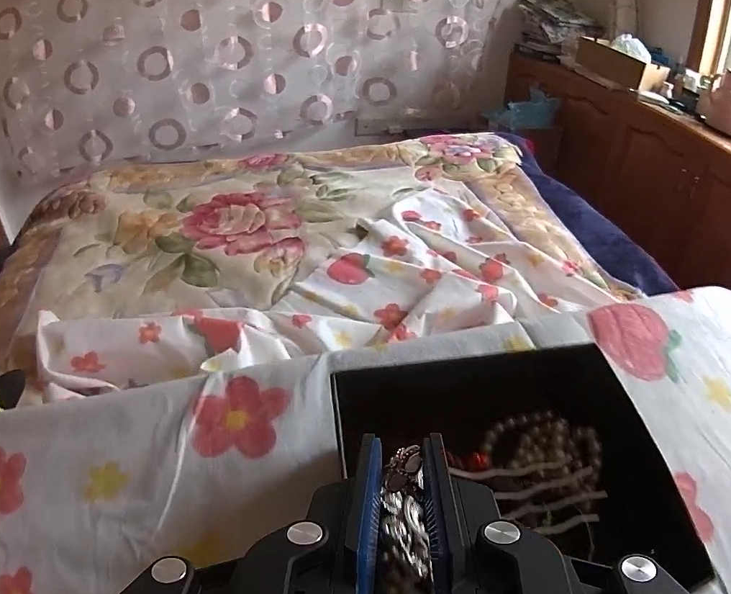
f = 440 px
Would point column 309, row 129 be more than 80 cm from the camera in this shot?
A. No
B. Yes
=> B. Yes
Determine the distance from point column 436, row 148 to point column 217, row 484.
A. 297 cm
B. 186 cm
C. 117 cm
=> C. 117 cm
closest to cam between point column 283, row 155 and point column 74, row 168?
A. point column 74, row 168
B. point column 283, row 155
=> B. point column 283, row 155
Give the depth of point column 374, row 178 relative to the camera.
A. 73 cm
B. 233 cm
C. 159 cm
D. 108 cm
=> D. 108 cm
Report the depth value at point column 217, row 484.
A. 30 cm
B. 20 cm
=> B. 20 cm
